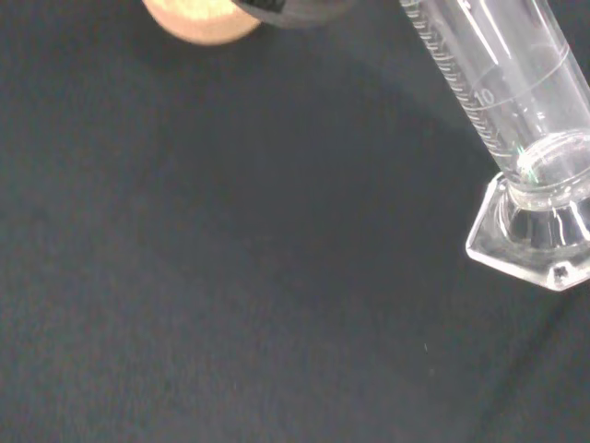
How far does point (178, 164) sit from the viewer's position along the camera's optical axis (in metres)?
0.31

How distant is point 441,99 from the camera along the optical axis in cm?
31.5

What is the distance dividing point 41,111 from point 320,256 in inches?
6.85

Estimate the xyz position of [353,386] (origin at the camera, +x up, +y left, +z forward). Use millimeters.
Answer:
(-89, -30, 306)

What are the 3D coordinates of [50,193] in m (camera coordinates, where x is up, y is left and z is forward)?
(0.016, 0.136, 0.312)

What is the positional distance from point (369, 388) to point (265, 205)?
0.11m

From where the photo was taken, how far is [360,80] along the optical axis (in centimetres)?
31.5

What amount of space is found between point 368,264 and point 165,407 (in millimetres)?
134

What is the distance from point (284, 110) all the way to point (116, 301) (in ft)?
0.46

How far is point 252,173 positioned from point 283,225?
3.4 cm

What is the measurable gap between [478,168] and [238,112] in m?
0.14

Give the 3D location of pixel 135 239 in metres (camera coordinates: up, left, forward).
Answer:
(-0.009, 0.089, 0.311)

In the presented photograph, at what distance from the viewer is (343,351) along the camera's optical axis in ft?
1.01

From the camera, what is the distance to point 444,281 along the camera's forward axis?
30.9 centimetres

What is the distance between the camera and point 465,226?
1.020 feet

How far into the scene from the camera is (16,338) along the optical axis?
308mm

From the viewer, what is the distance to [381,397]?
12.02 inches

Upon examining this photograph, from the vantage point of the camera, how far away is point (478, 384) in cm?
30.6
